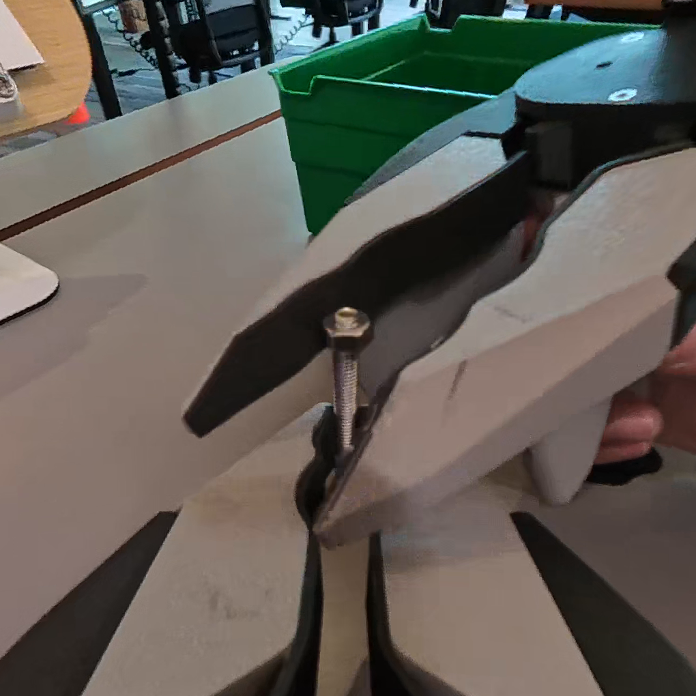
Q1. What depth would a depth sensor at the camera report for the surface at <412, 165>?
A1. The distance from the camera to the surface at <412, 165> is 0.153 metres.

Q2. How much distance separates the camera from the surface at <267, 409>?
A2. The distance between the lens and the surface at <267, 409> is 0.274 metres.

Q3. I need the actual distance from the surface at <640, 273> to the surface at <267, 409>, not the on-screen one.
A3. From the surface at <640, 273> to the surface at <267, 409> it is 0.209 metres.

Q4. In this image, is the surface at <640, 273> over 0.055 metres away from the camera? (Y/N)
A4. Y

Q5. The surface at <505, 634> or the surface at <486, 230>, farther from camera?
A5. Between the surface at <486, 230> and the surface at <505, 634>, the one that lies farther from the camera is the surface at <486, 230>.

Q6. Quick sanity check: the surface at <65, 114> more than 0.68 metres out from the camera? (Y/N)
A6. N

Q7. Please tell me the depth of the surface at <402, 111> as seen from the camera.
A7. The camera sees the surface at <402, 111> at a depth of 0.341 metres.

